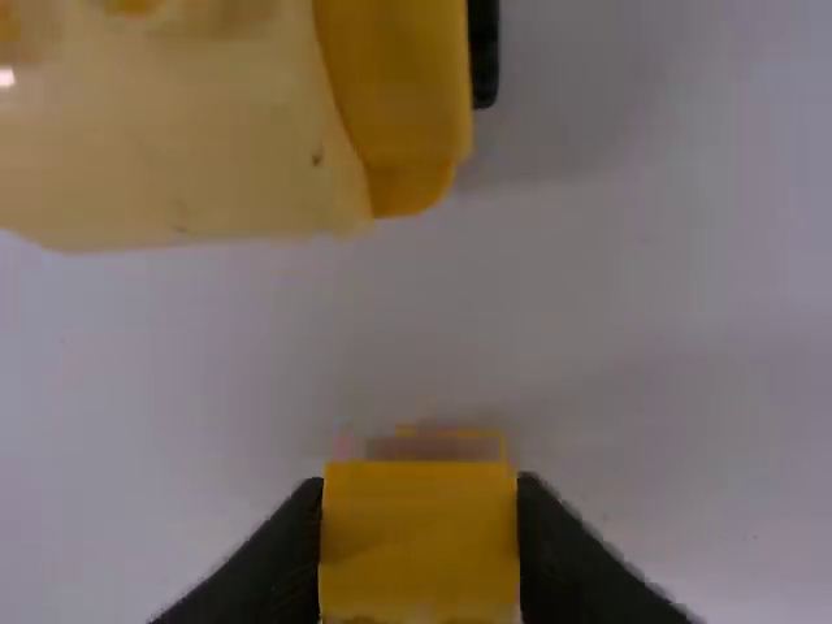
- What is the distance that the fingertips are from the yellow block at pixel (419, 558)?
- ~1.6 centimetres
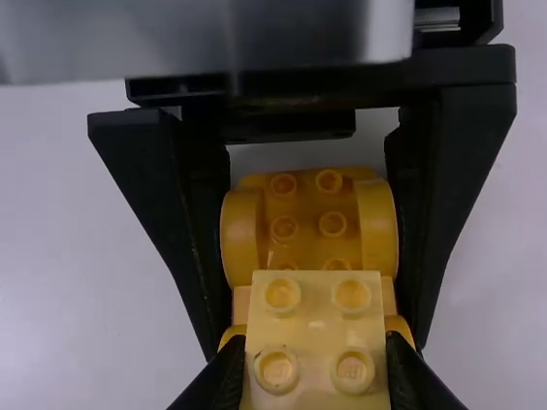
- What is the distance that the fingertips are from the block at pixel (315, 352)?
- ~1.2 centimetres
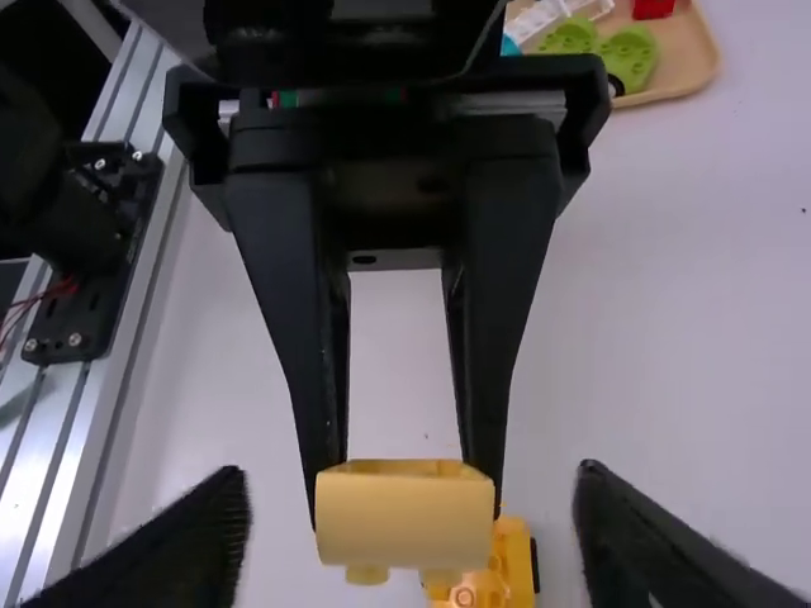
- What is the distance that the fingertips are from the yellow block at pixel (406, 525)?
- ~0.8 centimetres
